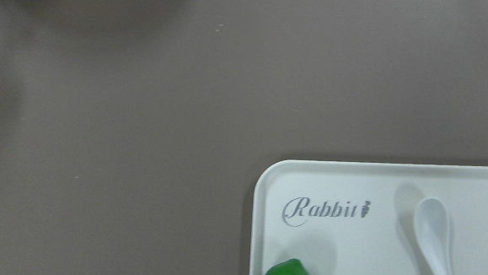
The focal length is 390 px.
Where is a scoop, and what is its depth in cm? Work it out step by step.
Position in the image: (431, 218)
Edges: (419, 247), (449, 244)
Size in the image = √((449 − 419)² + (247 − 244)²) = 30 px
Real size ≈ 2.9 cm
Distance from the camera = focal length × real size ÷ size in the image = 390 × 2.9 ÷ 30 = 37.7 cm
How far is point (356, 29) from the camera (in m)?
0.427
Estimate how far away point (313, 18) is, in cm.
42.5
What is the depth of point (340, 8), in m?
0.430
